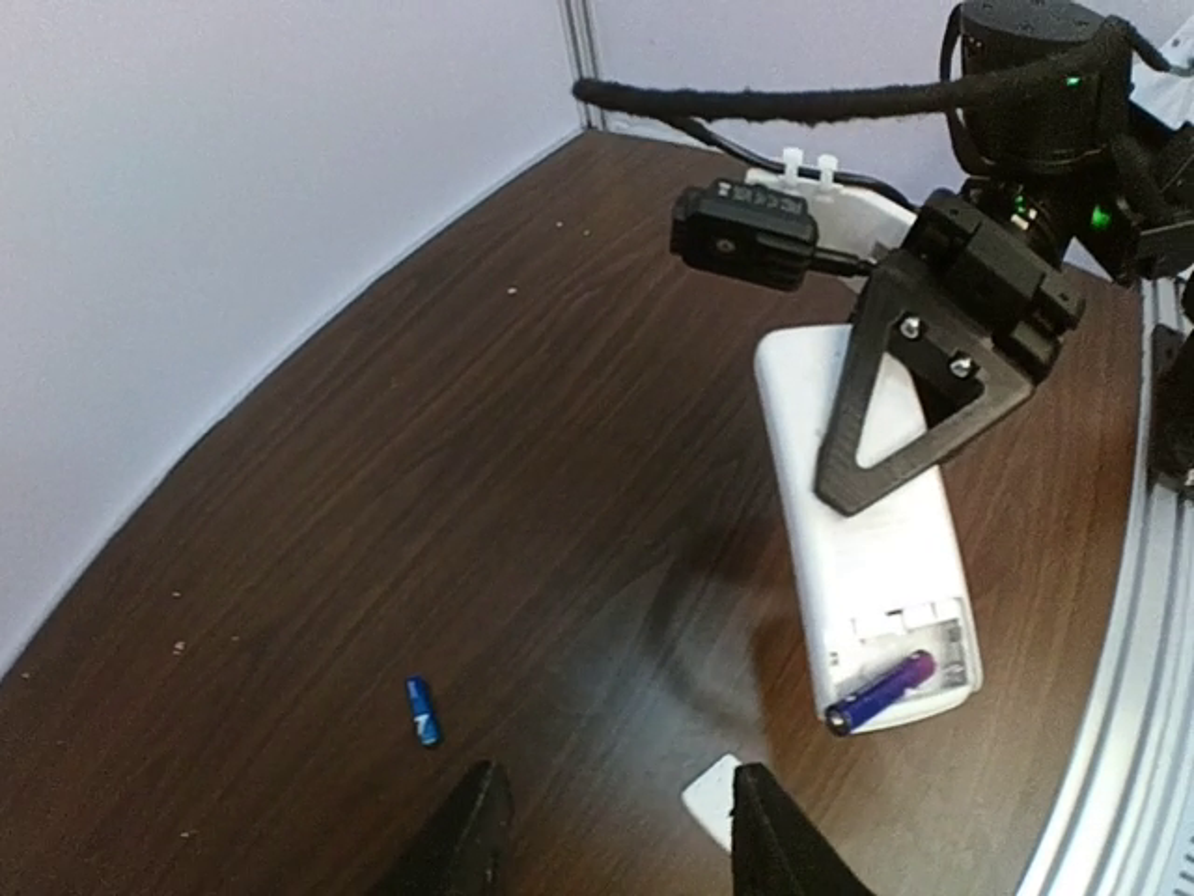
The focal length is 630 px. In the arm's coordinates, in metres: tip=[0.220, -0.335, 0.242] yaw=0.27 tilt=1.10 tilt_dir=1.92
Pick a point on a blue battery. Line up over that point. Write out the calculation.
Blue battery: pixel (416, 689)
Spot straight below the gripper: (682, 856)
Error right in the image: about -0.148 m
Error up in the image: about 0.090 m
Image right, in the arm's axes = (cos(yaw), sin(yaw)) = (cos(0.27), sin(0.27)) = (0.964, 0.267)
Image up, in the arm's axes = (-sin(yaw), cos(yaw)) = (-0.267, 0.964)
Move = error right * image right + error up * image up = -0.148 * (0.964, 0.267) + 0.090 * (-0.267, 0.964) = (-0.167, 0.047) m
Goal = tip + move = (0.220, -0.335) + (-0.167, 0.047) = (0.053, -0.288) m
Length of the move = sqrt((-0.167)^2 + 0.047^2) = 0.173 m
Lined up to begin with (within 0.02 m)? 0.173 >= 0.02, so no
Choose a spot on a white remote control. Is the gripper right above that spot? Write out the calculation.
White remote control: pixel (881, 579)
Spot straight below the gripper: (682, 856)
Error right in the image: about 0.070 m
Error up in the image: about 0.067 m
Image right, in the arm's axes = (cos(yaw), sin(yaw)) = (cos(0.27), sin(0.27)) = (0.964, 0.267)
Image up, in the arm's axes = (-sin(yaw), cos(yaw)) = (-0.267, 0.964)
Move = error right * image right + error up * image up = 0.070 * (0.964, 0.267) + 0.067 * (-0.267, 0.964) = (0.050, 0.083) m
Goal = tip + move = (0.220, -0.335) + (0.050, 0.083) = (0.270, -0.252) m
Length of the move = sqrt(0.050^2 + 0.083^2) = 0.097 m
Lined up (within 0.02 m)? 0.097 >= 0.02, so no
